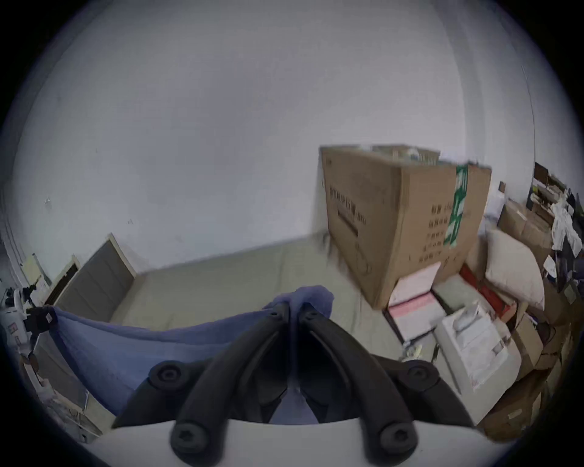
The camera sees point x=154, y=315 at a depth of twenty-six inches.
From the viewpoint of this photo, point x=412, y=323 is eighteen inches away.
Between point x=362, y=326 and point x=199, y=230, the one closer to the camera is point x=362, y=326.
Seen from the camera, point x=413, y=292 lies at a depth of twenty-one inches.
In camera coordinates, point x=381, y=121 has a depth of thirty inches.
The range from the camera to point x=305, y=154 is thirty-two inches.
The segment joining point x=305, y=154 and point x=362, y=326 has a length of thirty-two inches.
